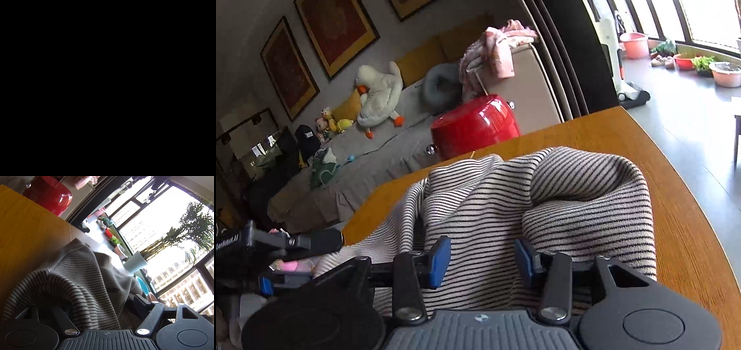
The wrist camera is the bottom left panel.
distance camera the striped beige-and-black garment @ <80, 276>
I need it in meters. Use a full sentence. From the viewpoint of this photo, the striped beige-and-black garment @ <80, 276> is 0.150 m away.
Kindly provide the distance between the striped beige-and-black garment @ <80, 276> and point <140, 212>. I need it in meters. Use a full sentence. Measured point to point, the striped beige-and-black garment @ <80, 276> and point <140, 212> are 3.652 m apart.
Give me the depth of point <60, 262>. I need it in meters. Use a full sentence. Point <60, 262> is at a depth of 0.150 m.
Would you say point <70, 325> or point <211, 257> is farther from the camera? Use a full sentence. Depth comparison of point <70, 325> and point <211, 257>: the farther is point <211, 257>.
Depth-wise, point <163, 295> or point <157, 322>: which comes first? Use a full sentence. Point <163, 295> and point <157, 322> differ in depth, and the closer of them is point <157, 322>.
I'd like the distance from the camera to point <183, 267>. I need it in meters. Use a full sentence. Seen from the camera, point <183, 267> lies at a depth of 1.888 m.
Now find how far point <163, 295> is from point <183, 267>. I need it in meters. Use a full sentence. Point <163, 295> lies at a distance from point <183, 267> of about 0.633 m.
I'd like to know the distance between point <157, 322> and point <211, 257>. I need it in meters. Use a full sentence. The 3D distance between point <157, 322> and point <211, 257> comes to 2.239 m.
